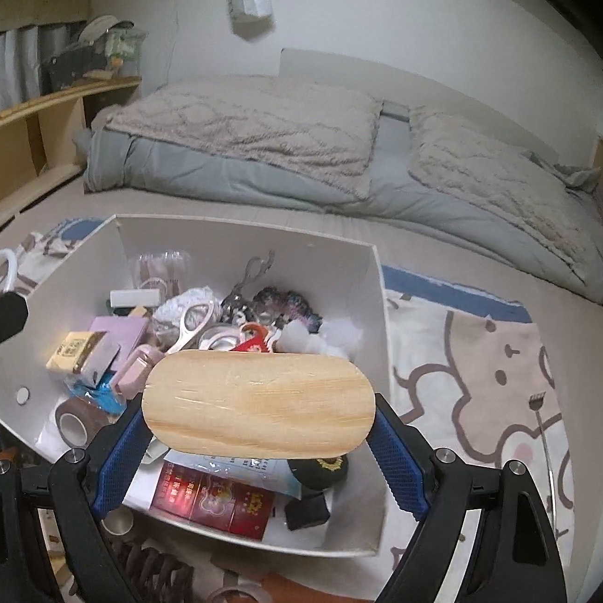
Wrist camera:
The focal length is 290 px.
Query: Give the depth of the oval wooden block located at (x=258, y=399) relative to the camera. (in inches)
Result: Roughly 3.7 in
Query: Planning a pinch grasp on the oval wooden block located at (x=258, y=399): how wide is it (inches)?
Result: Roughly 1.5 in
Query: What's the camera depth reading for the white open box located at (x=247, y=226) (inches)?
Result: Roughly 11.0 in
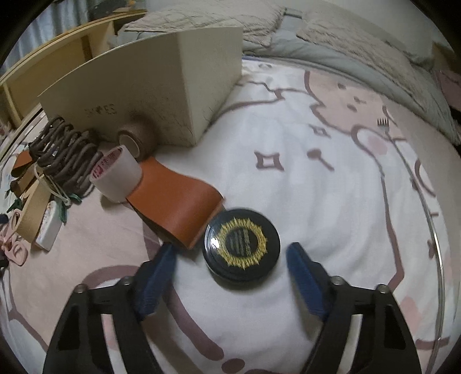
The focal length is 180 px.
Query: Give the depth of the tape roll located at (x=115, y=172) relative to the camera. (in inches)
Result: Roughly 4.5 in
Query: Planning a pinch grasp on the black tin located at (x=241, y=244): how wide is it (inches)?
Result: Roughly 1.8 in
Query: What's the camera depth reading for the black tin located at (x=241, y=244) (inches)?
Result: Roughly 4.0 in
